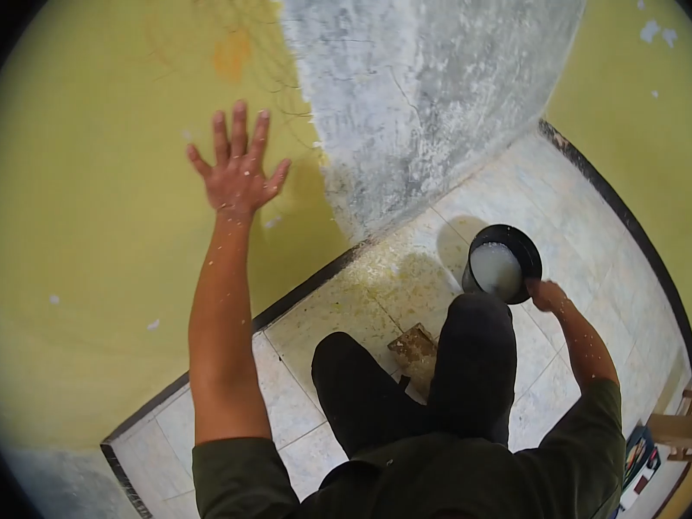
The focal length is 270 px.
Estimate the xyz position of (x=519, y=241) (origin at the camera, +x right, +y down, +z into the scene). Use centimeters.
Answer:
(52.1, -5.6, 67.5)

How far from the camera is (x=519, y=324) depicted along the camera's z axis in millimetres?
769

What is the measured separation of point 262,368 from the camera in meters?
0.867

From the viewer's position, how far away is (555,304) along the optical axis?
432 mm

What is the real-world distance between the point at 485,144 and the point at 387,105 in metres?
0.617

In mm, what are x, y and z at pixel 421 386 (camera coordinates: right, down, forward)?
(238, 410, 764)

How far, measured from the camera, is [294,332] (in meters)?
0.894

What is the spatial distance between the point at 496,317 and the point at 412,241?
54.2 cm

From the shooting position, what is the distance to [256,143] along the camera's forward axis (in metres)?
0.324

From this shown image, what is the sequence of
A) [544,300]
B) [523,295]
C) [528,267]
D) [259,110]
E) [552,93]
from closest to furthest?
[259,110], [544,300], [523,295], [528,267], [552,93]

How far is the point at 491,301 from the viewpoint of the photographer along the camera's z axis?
448 mm

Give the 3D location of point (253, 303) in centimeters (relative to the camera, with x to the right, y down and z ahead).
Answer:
(-27.2, 12.9, 74.3)

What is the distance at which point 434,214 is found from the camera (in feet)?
3.178

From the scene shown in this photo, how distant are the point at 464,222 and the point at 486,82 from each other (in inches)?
21.26

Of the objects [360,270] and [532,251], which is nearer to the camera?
[532,251]

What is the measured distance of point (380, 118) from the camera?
1.479 ft

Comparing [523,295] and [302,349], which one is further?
[302,349]

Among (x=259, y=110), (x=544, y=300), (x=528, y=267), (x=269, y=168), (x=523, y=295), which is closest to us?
(x=259, y=110)

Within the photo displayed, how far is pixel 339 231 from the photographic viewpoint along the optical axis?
721mm

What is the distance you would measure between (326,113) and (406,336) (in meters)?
0.683

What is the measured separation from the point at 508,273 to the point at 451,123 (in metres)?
0.466

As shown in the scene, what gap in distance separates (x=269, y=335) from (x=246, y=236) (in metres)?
0.641

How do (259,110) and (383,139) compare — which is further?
(383,139)
